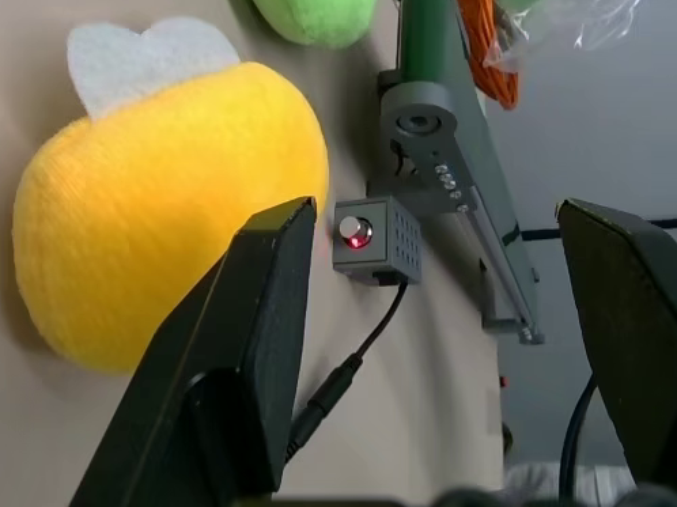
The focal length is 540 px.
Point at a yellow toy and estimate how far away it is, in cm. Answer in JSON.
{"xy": [158, 207], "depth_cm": 11.0}
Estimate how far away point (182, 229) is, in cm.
11.4
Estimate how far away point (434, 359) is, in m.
0.43
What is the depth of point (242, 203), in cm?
12.8
